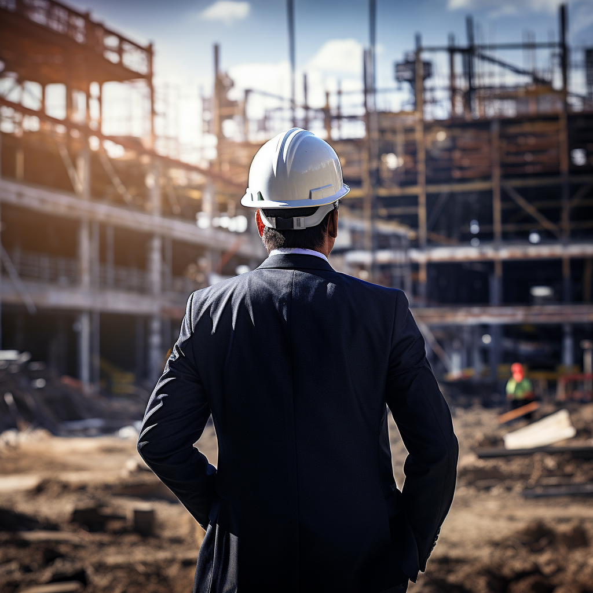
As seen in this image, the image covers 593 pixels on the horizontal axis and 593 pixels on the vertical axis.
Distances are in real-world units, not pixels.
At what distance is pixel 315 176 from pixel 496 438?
1190cm

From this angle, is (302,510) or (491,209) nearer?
(302,510)

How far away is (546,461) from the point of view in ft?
33.0

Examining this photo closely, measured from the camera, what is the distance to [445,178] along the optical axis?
30672mm

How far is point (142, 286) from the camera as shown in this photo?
1169 inches

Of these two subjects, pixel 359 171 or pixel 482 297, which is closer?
pixel 359 171

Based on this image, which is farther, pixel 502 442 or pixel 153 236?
pixel 153 236

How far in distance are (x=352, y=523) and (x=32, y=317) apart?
27.6 m

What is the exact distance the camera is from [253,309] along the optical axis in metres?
1.67

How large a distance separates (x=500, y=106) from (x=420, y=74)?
5.57 m

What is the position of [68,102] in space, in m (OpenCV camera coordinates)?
(-9.39, -7.99, 24.70)

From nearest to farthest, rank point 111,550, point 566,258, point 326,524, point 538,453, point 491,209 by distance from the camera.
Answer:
point 326,524
point 111,550
point 538,453
point 566,258
point 491,209

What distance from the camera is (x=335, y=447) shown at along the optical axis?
161 centimetres

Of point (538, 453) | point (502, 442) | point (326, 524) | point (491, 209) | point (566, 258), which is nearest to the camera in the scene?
point (326, 524)

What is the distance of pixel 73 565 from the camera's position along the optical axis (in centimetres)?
549

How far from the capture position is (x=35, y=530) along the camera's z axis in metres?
6.76

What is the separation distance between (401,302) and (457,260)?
26.6 m

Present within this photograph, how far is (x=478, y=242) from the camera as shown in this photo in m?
35.7

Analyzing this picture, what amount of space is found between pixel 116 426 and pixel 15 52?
17.1 m

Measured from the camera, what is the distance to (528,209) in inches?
1068

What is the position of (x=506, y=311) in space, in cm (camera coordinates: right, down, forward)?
(851, 62, 2434)

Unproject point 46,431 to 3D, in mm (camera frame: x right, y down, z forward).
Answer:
(-6080, 3276, 14617)

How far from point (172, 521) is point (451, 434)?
273 inches
